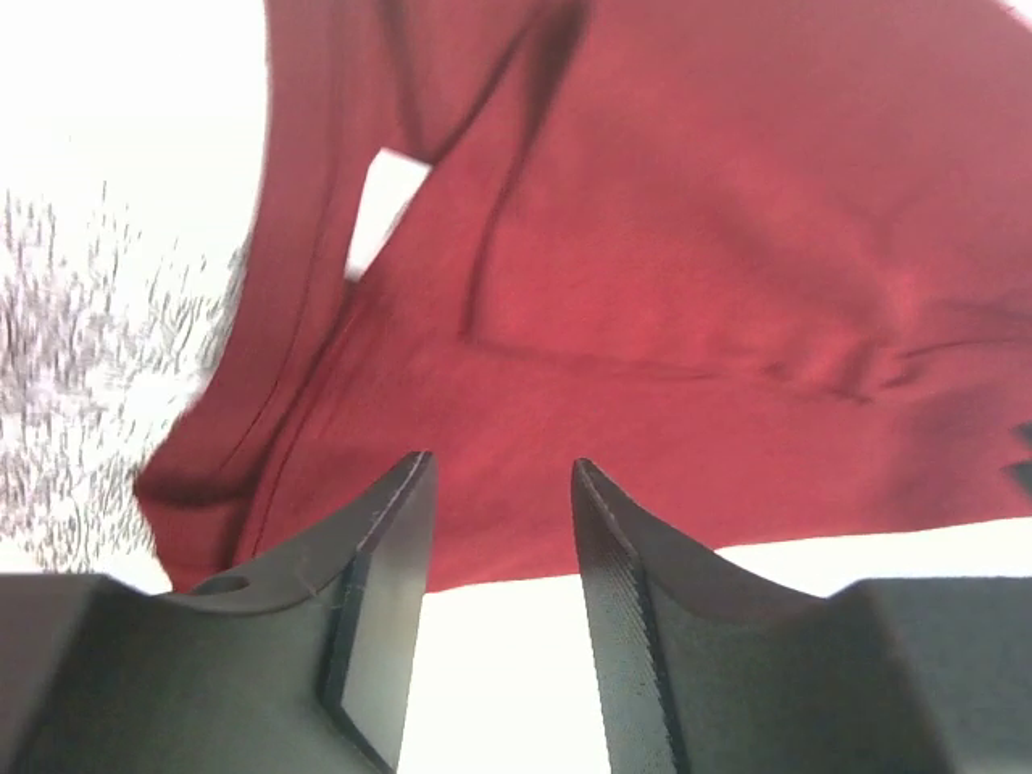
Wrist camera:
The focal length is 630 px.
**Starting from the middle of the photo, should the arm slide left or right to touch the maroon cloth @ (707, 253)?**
right

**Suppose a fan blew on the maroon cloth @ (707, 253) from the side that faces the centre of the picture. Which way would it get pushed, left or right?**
right

